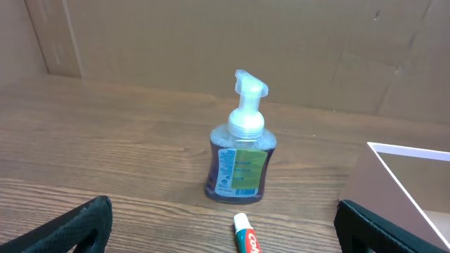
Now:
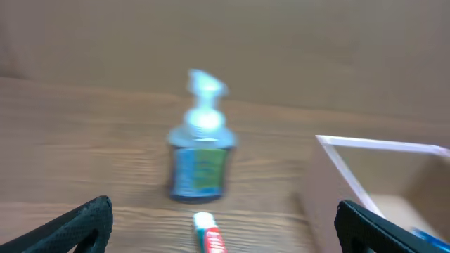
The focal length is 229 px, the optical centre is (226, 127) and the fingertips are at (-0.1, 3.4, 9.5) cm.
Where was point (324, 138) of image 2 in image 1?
[370, 144]
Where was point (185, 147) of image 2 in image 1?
[226, 147]
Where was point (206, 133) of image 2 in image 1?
[248, 134]
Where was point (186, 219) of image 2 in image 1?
[224, 219]
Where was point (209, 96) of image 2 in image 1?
[252, 97]
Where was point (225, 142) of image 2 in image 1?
[266, 144]
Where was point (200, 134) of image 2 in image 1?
[242, 135]
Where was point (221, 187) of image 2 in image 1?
[260, 190]
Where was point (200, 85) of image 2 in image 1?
[244, 86]
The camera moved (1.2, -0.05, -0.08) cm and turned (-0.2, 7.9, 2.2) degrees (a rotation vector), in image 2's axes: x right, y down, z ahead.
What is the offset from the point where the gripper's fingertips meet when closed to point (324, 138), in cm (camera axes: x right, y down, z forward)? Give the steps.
Match in image 1: (370, 144)
Lens distortion: small
With the camera's turn undone = (370, 144) rotated by (0.2, -7.9, -2.2) degrees = (330, 137)
Parallax in x = 330 - 324 = 6 px, too small to triangulate
Estimated depth ≈ 30.7 cm
Right of the camera ≈ 13.3 cm
Down from the camera ≈ 1.4 cm
From the fingertips = (right, down, depth) - fingertips = (13.3, 1.4, 30.7) - (-0.1, 3.4, 9.5) = (13.4, -2.0, 21.2) cm
Between the fingers? no
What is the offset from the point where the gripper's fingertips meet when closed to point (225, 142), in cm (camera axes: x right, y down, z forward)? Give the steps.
Match in image 1: (266, 144)
Lens distortion: small, but the parallax is too slight for a reliable depth
Estimated depth ≈ 27.3 cm
Right of the camera = (x - centre x) × depth / focal length = (225 - 226) × 27.3 / 229 = -0.1 cm
Down from the camera = (y - centre y) × depth / focal length = (142 - 127) × 27.3 / 229 = 1.8 cm
From the fingertips = (right, down, depth) - fingertips = (-0.1, 1.8, 27.3) - (-0.1, 3.4, 9.5) = (0.0, -1.6, 17.8) cm
Between the fingers? no
